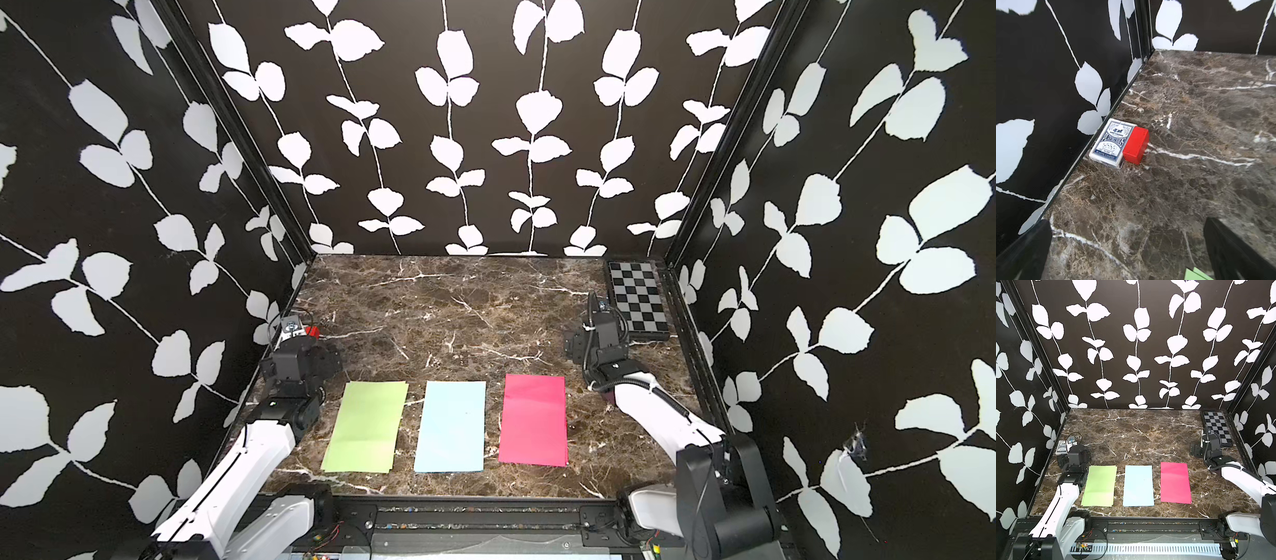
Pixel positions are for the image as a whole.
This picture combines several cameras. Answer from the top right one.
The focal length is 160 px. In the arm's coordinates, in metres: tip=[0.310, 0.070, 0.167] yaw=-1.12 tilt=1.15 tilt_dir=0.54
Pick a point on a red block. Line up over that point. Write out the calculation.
Red block: pixel (1136, 145)
Where the gripper would land: (1148, 249)
Gap right in the image ≈ -0.005 m
Gap up in the image ≈ 0.141 m
Image right, in the arm's axes = (cos(yaw), sin(yaw)) = (cos(-1.12), sin(-1.12)) = (0.436, -0.900)
Image up, in the arm's axes = (-sin(yaw), cos(yaw)) = (0.900, 0.436)
Move = gap right × image right + gap up × image up = -0.005 × (0.436, -0.900) + 0.141 × (0.900, 0.436) = (0.125, 0.066) m
Target = tip + move = (0.310, 0.070) + (0.125, 0.066) = (0.435, 0.136) m
Distance to move = √(0.125² + 0.066²) = 0.141 m
Lined up before moving (within 0.02 m)? 0.141 ≥ 0.02, so no
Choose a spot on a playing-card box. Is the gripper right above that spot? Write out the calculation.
Playing-card box: pixel (1111, 143)
Where the gripper would land: (1148, 249)
Gap right in the image ≈ -0.053 m
Gap up in the image ≈ 0.159 m
Image right, in the arm's axes = (cos(yaw), sin(yaw)) = (cos(-1.12), sin(-1.12)) = (0.436, -0.900)
Image up, in the arm's axes = (-sin(yaw), cos(yaw)) = (0.900, 0.436)
Move = gap right × image right + gap up × image up = -0.053 × (0.436, -0.900) + 0.159 × (0.900, 0.436) = (0.120, 0.117) m
Target = tip + move = (0.310, 0.070) + (0.120, 0.117) = (0.430, 0.187) m
Distance to move = √(0.120² + 0.117²) = 0.168 m
Lined up (within 0.02 m)? 0.168 ≥ 0.02, so no
